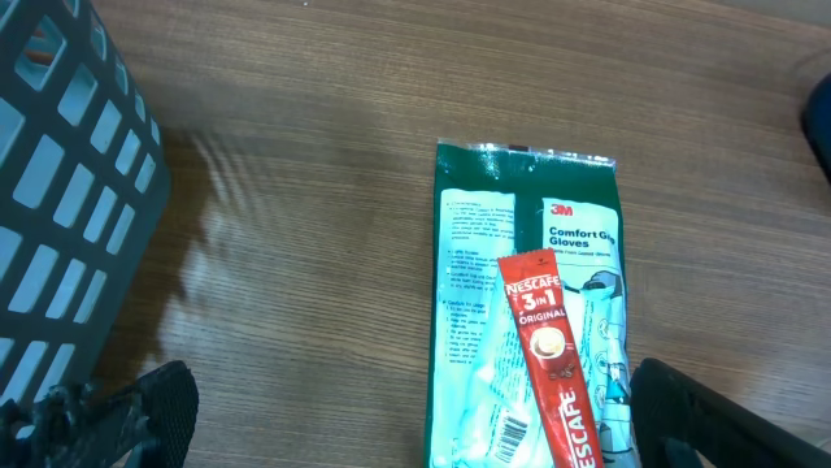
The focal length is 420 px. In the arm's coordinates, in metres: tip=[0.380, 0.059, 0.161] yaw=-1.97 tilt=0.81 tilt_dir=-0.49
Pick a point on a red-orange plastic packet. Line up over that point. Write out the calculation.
Red-orange plastic packet: pixel (529, 268)
Going straight down, the gripper lands at: (386, 387)
Offset right in the image ~ 0.077 m
Offset up in the image ~ 0.064 m
Image right, in the arm's axes = (cos(yaw), sin(yaw)) = (cos(-1.97), sin(-1.97)) = (-0.389, -0.921)
Image up, in the arm's axes = (-sin(yaw), cos(yaw)) = (0.921, -0.389)
Move = offset right * image right + offset up * image up = 0.077 * (-0.389, -0.921) + 0.064 * (0.921, -0.389) = (0.029, -0.096) m
New position = tip + move = (0.380, 0.059) + (0.029, -0.096) = (0.409, -0.037) m
Distance to move = sqrt(0.029**2 + (-0.096)**2) = 0.100 m
Lined up before moving (within 0.02 m)? 0.100 >= 0.02, so no
